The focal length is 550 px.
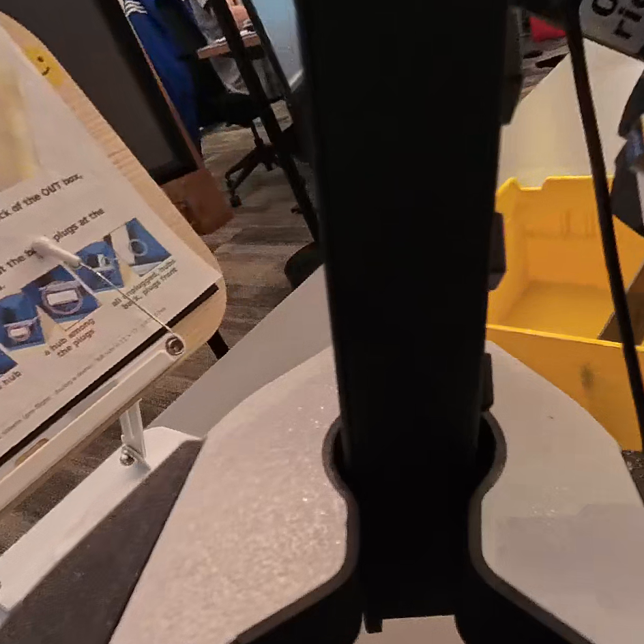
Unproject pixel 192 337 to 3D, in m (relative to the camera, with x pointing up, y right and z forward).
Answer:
(-0.013, -0.084, 0.398)

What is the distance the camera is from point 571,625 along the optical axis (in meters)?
0.057

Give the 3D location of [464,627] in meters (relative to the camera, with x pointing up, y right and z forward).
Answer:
(-0.044, 0.021, 0.072)

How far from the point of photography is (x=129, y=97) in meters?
0.897

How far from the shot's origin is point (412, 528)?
0.293 feet

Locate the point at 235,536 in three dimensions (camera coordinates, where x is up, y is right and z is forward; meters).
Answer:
(-0.030, -0.012, 0.077)

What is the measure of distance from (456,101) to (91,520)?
485mm

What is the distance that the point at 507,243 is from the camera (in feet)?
1.628

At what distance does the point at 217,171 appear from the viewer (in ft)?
14.335

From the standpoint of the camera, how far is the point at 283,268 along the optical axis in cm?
255.0

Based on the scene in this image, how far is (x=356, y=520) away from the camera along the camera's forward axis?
0.077 m

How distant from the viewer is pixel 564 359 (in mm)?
307

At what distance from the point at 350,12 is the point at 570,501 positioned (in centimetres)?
6.8

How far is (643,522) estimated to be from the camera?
0.070 meters
